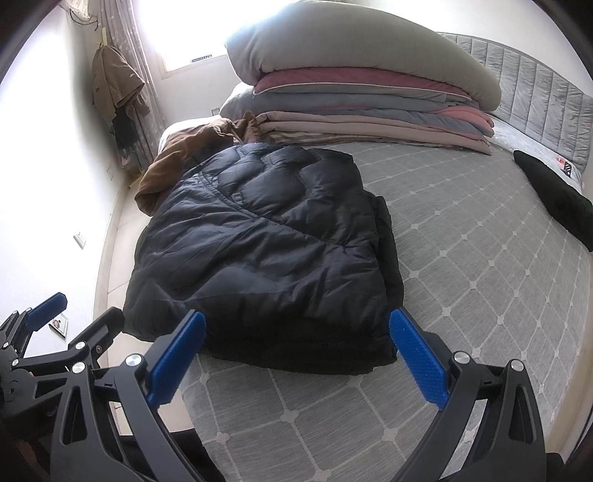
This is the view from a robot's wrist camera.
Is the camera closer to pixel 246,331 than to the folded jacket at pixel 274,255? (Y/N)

Y.

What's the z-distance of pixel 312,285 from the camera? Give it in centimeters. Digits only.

15.4

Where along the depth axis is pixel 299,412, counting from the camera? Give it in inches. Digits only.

6.7

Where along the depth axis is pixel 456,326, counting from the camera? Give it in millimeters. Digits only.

208

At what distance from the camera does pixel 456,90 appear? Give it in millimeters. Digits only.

425

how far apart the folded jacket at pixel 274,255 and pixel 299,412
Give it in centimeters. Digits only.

14.3

